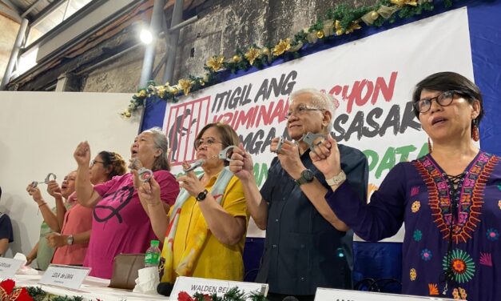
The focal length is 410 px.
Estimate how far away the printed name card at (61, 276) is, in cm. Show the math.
Edge pixels: (43, 273), (85, 278)
Physical size ≈ 13.3 cm
Size in pixels = √((85 - 43)² + (278 - 273)²) = 42 px
Distance from the camera = focal length × physical size / size in pixels = 410 × 13.3 / 42 = 129.8 cm
